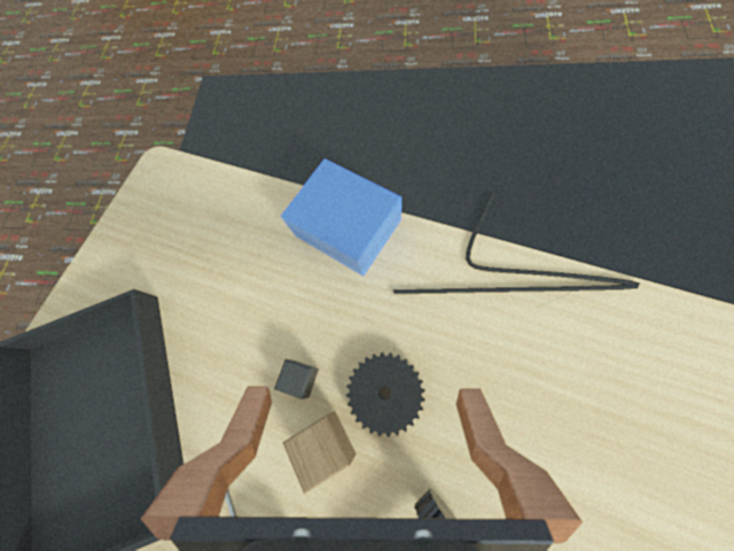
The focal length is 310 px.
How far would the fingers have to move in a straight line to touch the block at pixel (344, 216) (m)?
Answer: 0.128 m
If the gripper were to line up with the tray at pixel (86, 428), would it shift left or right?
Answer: Left
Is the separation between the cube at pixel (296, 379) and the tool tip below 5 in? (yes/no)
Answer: Yes
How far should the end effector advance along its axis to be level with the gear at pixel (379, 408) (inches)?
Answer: 1.5 in
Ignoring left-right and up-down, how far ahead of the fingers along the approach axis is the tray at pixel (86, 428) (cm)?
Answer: 4.3 cm
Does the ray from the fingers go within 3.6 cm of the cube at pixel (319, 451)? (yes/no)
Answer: No
